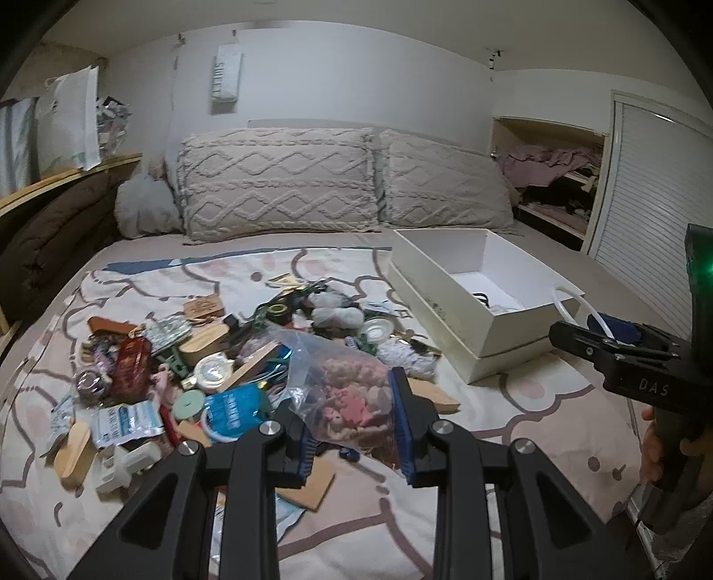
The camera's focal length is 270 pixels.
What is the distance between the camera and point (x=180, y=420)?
250 mm.
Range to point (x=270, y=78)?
894 mm.
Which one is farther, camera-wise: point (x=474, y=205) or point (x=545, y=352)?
Point (x=474, y=205).
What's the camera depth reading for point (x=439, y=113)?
1196 mm.
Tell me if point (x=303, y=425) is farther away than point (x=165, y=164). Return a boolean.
False
